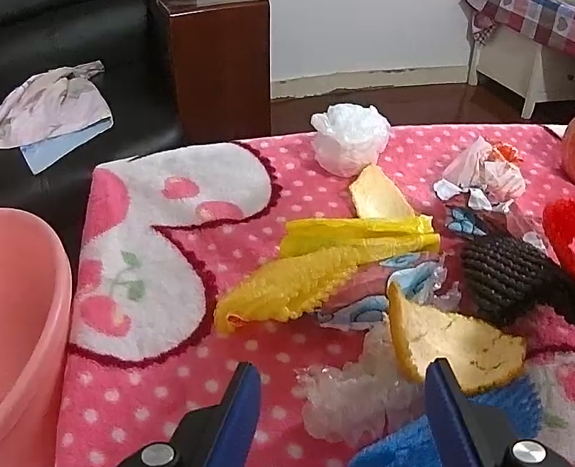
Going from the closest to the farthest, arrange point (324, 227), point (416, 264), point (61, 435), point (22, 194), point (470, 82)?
point (61, 435) < point (416, 264) < point (324, 227) < point (22, 194) < point (470, 82)

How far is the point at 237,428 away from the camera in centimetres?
9.4

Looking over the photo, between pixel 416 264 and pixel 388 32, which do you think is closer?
pixel 416 264

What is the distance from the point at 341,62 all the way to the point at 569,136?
1.445 meters

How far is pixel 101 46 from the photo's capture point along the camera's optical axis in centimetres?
102.9

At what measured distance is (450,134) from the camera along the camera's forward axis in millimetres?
396

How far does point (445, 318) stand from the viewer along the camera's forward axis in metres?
0.197

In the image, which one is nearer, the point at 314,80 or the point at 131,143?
the point at 131,143

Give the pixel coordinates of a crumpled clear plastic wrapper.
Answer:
[350,398]

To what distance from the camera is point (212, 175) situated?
35.7 centimetres

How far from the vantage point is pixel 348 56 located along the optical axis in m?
1.647

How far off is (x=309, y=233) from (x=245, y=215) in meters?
0.077

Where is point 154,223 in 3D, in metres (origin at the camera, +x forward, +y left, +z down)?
(0.319, 0.100, -0.008)

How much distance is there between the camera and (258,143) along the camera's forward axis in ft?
1.256

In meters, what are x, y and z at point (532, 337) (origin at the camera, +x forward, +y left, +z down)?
(0.230, -0.147, 0.062)

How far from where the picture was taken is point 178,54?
70.8cm

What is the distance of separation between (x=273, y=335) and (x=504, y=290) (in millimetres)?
128

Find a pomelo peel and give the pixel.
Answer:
(456, 348)

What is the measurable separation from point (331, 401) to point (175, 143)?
687 mm
